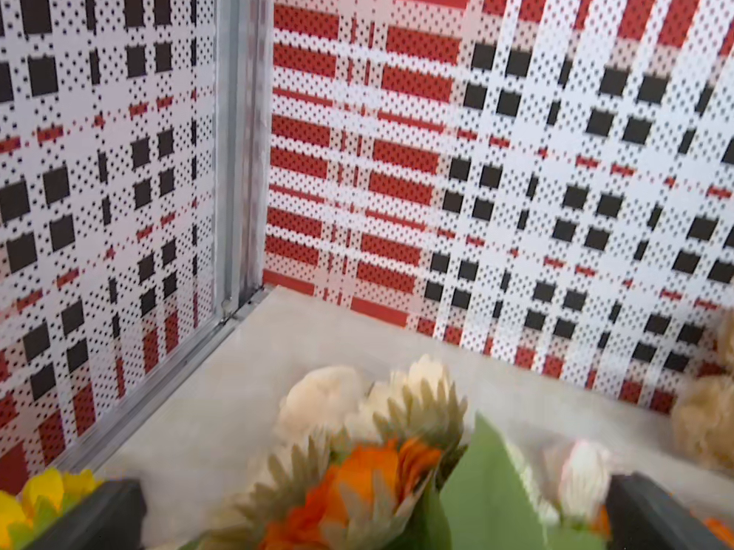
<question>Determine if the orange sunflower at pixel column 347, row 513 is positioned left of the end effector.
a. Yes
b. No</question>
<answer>a</answer>
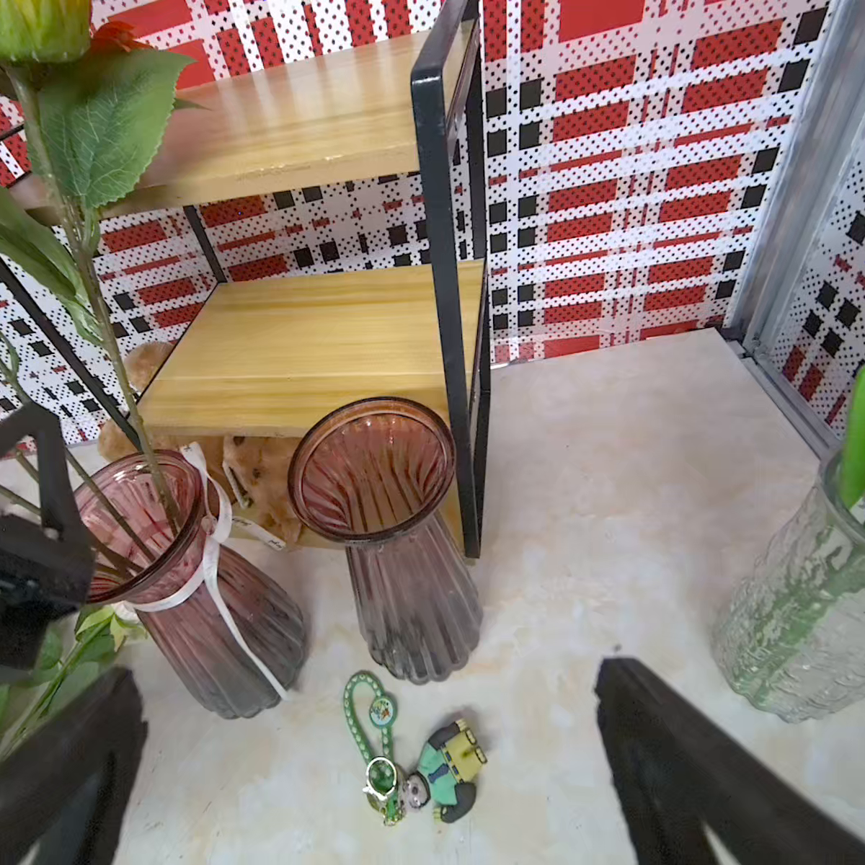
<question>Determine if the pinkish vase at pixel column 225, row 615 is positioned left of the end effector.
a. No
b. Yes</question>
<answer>b</answer>
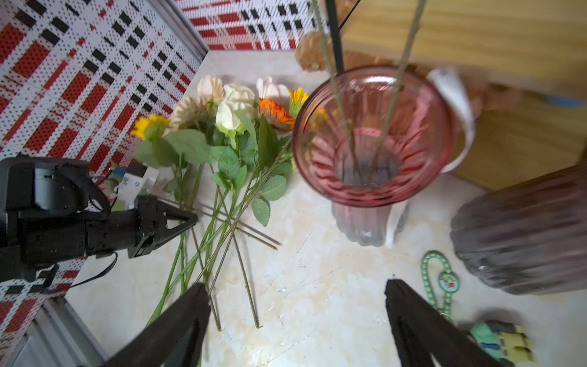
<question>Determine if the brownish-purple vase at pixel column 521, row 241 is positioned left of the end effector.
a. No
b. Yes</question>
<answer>a</answer>
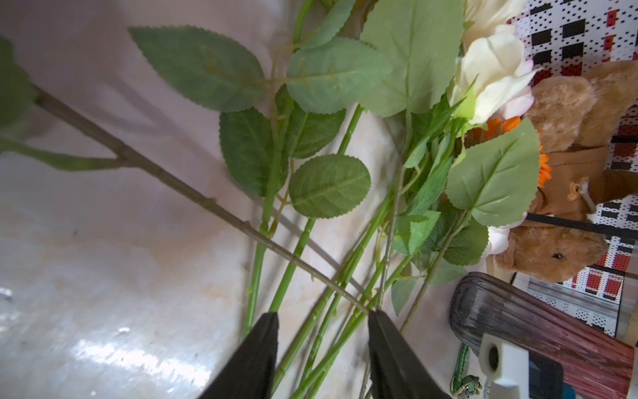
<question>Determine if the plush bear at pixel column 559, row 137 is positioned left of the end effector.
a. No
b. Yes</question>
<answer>a</answer>
